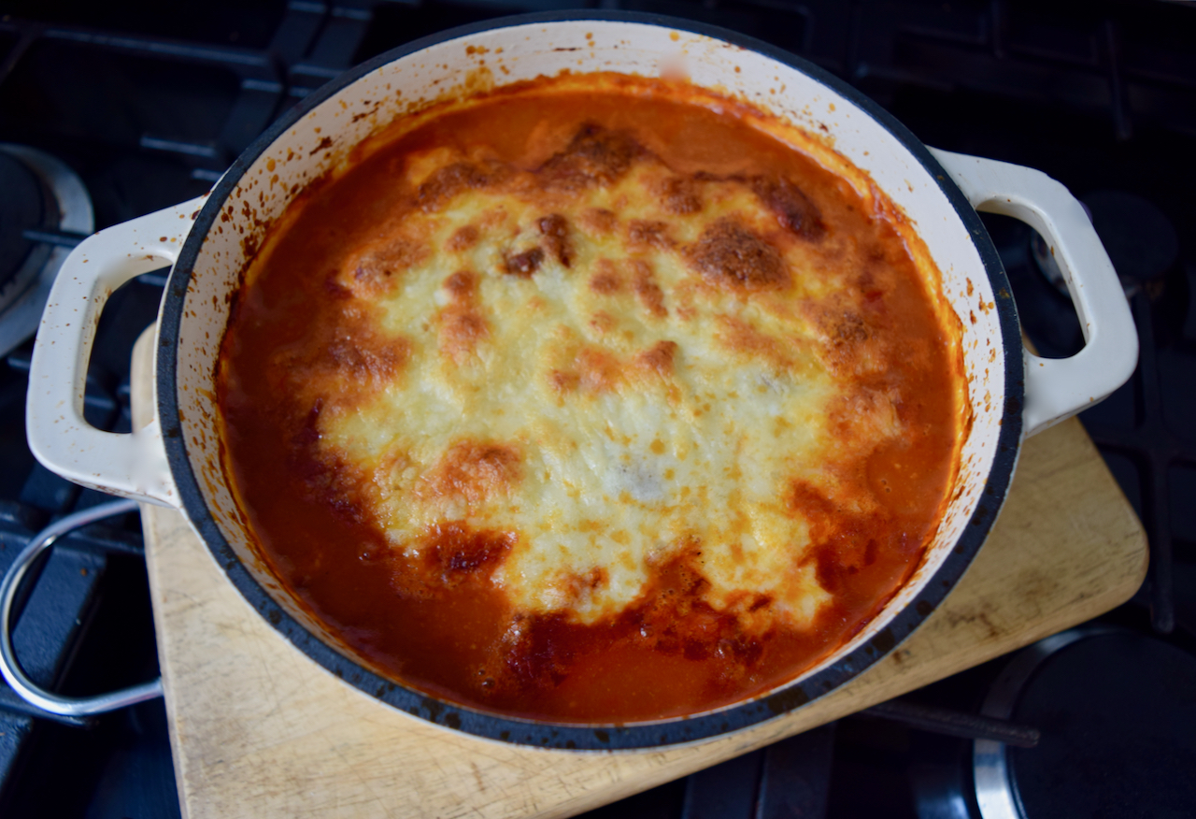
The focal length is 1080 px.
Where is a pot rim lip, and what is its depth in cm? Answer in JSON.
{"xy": [634, 729], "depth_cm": 33.5}
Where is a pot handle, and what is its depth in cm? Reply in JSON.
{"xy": [73, 358], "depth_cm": 38.4}
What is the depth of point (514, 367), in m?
0.430
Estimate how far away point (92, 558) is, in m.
0.449
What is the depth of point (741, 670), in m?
0.390
